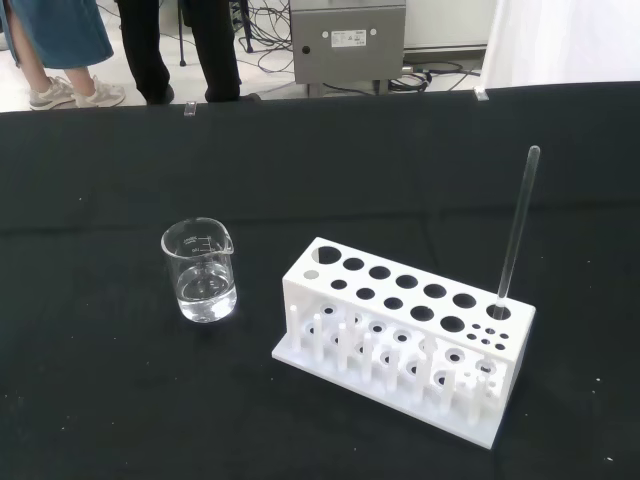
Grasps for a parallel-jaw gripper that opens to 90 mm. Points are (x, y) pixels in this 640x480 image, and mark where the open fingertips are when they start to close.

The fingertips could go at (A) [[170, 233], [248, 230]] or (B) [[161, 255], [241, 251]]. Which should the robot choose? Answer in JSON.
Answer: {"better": "B", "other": "slips"}

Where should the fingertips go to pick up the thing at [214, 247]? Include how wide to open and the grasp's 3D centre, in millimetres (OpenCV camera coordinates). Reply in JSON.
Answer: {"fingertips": [[156, 265], [240, 248]], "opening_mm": 90, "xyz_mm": [-133, 17, 656]}

